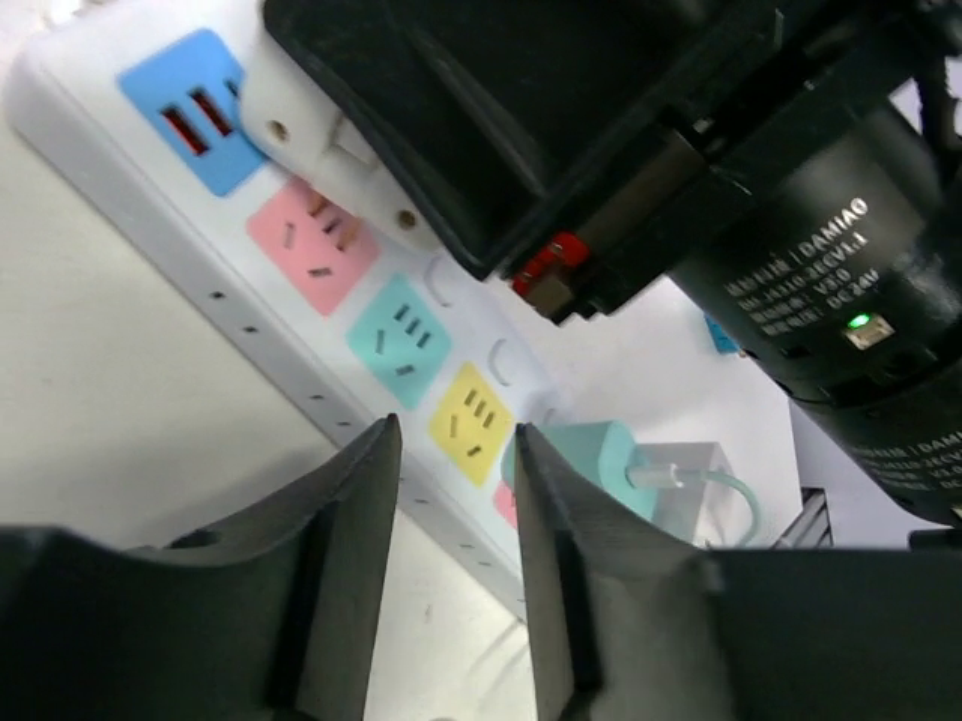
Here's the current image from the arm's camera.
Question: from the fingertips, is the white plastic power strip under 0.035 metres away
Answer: No

